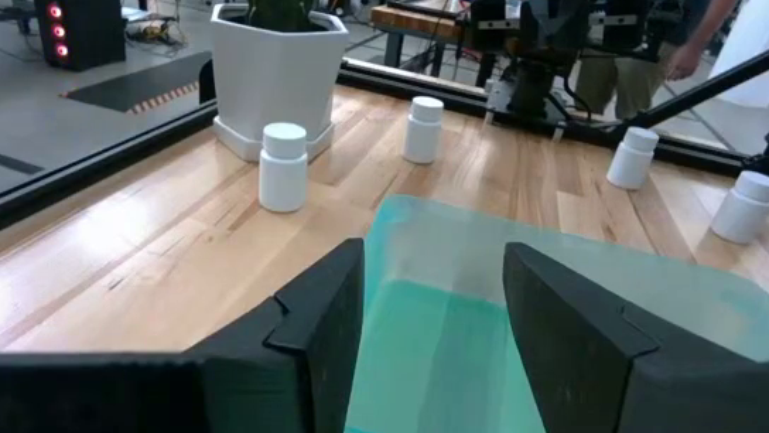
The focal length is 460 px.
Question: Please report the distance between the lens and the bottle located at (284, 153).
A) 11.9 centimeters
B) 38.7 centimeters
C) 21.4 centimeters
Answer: B)

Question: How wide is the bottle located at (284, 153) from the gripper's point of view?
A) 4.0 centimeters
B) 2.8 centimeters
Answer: A)

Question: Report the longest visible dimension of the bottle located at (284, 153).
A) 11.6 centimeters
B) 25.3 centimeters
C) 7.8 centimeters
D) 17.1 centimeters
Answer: C)

